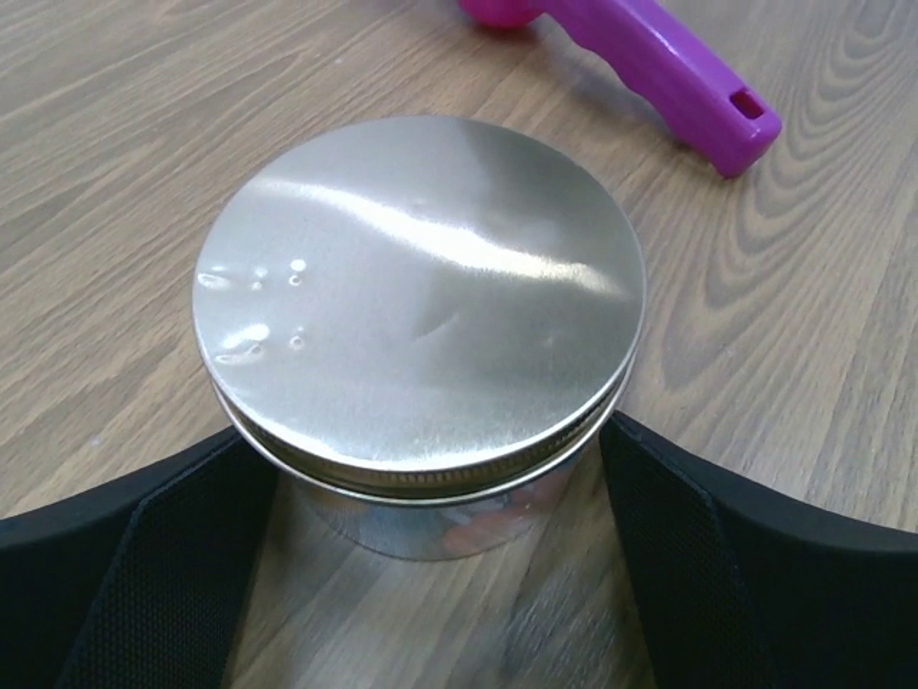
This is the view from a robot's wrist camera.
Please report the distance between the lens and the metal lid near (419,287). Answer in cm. I'd estimate 9.8 centimetres.
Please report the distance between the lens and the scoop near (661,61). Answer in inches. The camera is 8.2 inches from the scoop near (661,61).
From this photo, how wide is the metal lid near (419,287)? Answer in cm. 7.8 centimetres wide.
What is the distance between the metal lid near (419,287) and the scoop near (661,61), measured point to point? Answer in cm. 16.8 centimetres
